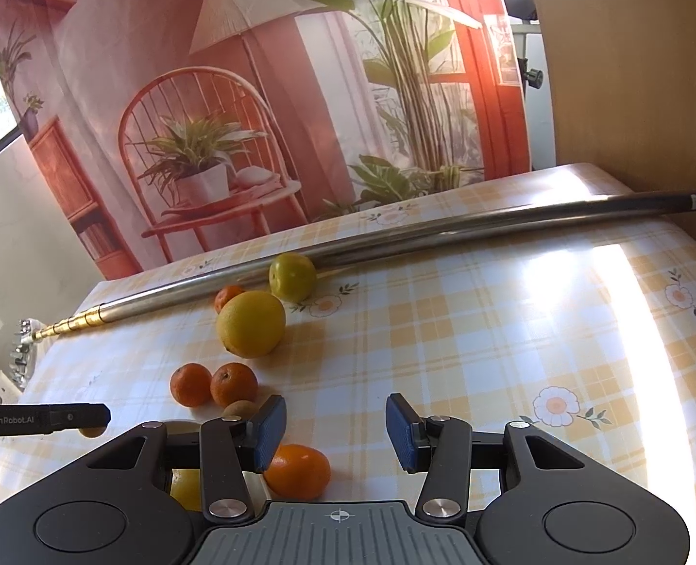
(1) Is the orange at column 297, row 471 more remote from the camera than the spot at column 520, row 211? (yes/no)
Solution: no
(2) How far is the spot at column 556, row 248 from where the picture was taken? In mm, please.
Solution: 305 mm.
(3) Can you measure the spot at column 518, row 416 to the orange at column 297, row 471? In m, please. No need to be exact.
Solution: Approximately 0.14 m.
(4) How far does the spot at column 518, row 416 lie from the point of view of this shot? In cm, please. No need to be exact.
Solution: Approximately 19 cm.
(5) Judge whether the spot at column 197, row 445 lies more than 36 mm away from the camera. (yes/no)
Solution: yes
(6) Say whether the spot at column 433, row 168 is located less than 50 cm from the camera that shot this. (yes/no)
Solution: no
